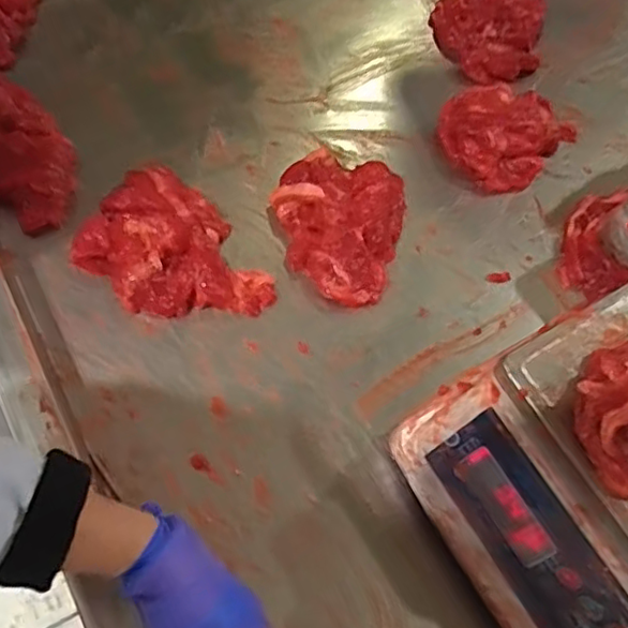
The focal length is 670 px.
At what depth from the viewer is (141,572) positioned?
0.39 m

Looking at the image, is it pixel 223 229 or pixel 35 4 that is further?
pixel 35 4

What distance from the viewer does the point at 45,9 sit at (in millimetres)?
762

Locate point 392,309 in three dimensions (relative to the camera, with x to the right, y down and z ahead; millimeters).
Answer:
(75, -5, 639)

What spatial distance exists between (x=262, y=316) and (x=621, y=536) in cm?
34.0

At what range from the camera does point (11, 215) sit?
0.64 metres

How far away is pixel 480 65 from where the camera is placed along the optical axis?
79.0cm

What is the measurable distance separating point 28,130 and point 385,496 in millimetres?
478

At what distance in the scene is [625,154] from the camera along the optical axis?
766mm

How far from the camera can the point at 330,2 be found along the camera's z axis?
840 mm

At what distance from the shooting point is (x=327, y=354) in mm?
608

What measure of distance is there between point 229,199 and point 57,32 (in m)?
0.28

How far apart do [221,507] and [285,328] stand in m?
0.17

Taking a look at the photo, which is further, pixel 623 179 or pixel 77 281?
pixel 623 179

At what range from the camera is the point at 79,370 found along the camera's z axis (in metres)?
0.58

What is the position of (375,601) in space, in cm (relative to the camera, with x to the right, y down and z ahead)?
(4.8, 22.5, 52.6)

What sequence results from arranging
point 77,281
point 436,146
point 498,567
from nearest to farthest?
point 498,567 < point 77,281 < point 436,146

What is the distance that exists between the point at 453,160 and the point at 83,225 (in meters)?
0.40

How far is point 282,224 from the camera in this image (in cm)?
65.8

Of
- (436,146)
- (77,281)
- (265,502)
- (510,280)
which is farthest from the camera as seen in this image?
(436,146)

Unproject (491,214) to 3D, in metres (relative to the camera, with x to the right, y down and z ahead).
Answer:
(0.189, -0.106, 0.716)

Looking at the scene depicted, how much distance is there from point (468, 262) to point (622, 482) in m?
0.31

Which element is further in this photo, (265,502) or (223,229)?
(223,229)
